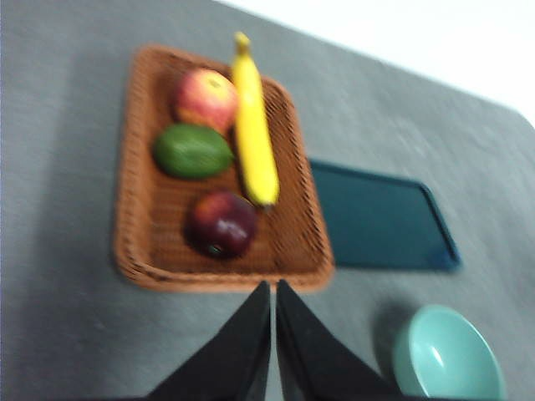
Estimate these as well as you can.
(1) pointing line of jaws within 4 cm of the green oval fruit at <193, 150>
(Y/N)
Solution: N
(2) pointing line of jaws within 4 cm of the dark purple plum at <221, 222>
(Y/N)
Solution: N
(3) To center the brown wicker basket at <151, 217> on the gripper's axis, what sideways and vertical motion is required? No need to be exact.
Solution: left: 5 in, down: 3 in
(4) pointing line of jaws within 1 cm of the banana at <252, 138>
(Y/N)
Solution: N
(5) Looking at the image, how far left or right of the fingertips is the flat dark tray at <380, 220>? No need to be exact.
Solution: right: 6 in
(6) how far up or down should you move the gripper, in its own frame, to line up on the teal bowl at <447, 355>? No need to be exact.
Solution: down: 10 in
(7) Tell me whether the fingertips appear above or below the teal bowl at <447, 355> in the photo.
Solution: above
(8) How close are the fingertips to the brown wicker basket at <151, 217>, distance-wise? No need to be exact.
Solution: about 10 in
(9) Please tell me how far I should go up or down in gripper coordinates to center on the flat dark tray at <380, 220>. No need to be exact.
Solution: down: 5 in
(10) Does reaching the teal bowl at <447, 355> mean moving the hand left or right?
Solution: right
